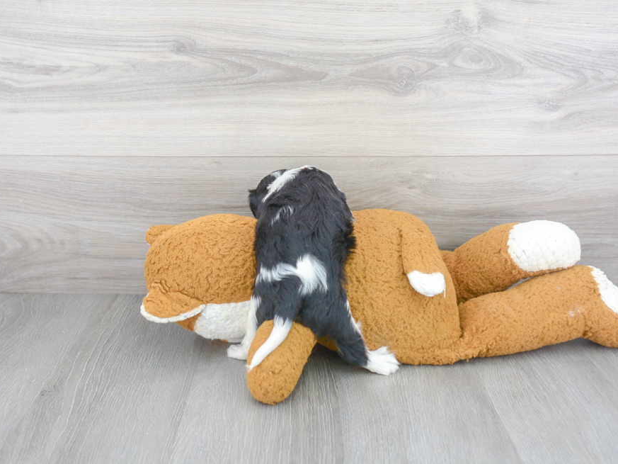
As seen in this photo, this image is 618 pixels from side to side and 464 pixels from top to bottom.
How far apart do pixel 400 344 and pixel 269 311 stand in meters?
0.25

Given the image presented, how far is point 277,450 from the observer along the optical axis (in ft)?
2.32

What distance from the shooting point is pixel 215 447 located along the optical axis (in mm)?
715

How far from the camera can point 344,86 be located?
3.43 ft

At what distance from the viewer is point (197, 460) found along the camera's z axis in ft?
2.27

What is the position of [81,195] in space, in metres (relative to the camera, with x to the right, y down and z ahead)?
(-0.53, -0.08, 1.14)

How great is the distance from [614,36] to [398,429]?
35.4 inches

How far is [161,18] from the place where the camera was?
40.4 inches

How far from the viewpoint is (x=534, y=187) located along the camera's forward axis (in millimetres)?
1098

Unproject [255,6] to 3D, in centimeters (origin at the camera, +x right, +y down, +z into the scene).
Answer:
(-11, -47, 101)

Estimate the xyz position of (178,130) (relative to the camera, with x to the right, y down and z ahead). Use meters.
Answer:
(-0.29, -0.22, 1.08)

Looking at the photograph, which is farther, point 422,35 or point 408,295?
point 422,35

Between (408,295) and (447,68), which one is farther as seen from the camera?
(447,68)

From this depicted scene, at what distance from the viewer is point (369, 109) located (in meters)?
1.06

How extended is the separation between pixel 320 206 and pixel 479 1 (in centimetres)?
56

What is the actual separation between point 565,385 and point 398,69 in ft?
2.24

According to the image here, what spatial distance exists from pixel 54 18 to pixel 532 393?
3.89ft

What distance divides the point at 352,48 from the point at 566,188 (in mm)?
565

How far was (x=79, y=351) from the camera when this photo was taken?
0.98 metres

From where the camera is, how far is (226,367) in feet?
3.00

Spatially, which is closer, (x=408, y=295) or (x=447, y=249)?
(x=408, y=295)
